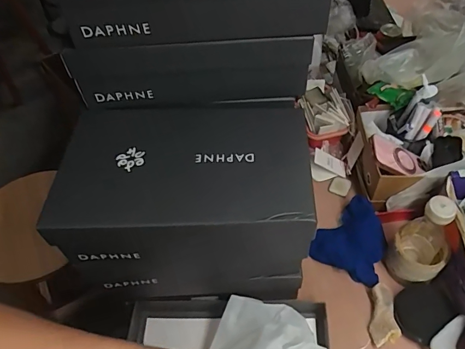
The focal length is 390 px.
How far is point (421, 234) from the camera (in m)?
0.591
